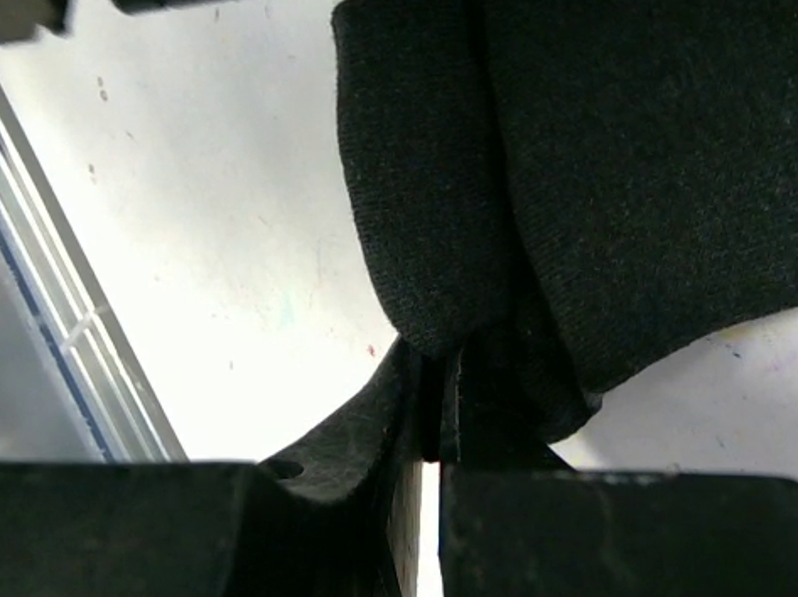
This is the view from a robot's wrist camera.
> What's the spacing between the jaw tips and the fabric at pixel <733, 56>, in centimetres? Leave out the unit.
8
